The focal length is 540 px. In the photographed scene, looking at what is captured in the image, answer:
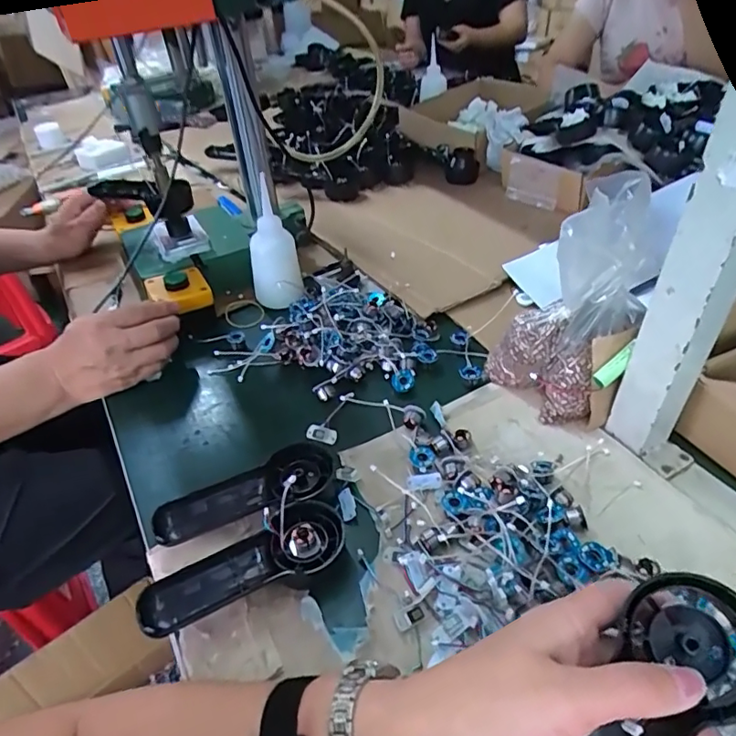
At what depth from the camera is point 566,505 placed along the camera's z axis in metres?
0.432

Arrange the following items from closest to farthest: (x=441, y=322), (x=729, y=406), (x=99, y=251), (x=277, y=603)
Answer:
(x=277, y=603)
(x=729, y=406)
(x=441, y=322)
(x=99, y=251)

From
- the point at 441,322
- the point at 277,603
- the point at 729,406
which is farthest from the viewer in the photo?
the point at 441,322

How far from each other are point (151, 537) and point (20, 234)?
2.078 ft

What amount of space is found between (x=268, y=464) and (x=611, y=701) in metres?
0.304

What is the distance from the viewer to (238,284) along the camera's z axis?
734 mm

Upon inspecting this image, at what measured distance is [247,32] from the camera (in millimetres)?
640

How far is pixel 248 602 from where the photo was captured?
1.307 feet

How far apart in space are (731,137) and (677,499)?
28.0 cm

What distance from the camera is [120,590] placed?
2.672 feet

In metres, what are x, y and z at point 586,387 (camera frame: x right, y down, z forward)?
(0.199, 0.018, 0.488)

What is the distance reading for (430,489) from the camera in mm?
461

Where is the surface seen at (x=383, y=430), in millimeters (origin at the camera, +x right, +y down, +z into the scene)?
(16, 61, 520)

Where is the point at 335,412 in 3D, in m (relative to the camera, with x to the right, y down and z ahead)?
(-0.033, 0.045, 0.544)

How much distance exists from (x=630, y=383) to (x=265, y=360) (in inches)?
14.82

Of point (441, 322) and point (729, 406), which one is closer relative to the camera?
point (729, 406)

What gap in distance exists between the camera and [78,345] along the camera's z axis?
0.566 m

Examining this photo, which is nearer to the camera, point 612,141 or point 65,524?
point 65,524

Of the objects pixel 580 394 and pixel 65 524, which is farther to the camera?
pixel 65 524

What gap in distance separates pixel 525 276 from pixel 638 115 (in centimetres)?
34.9

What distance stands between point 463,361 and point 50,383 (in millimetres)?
439

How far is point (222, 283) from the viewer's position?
0.734m

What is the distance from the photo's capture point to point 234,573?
396mm
